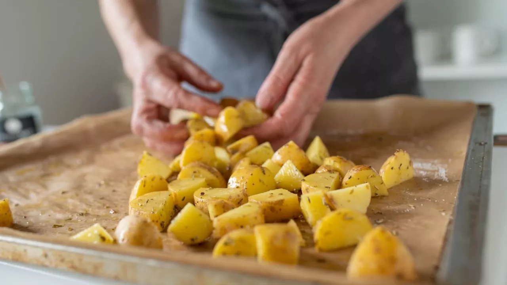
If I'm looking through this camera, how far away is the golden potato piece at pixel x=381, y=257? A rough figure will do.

I'd estimate 41 cm.

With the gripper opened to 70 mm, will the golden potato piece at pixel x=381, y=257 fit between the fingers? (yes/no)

Yes.

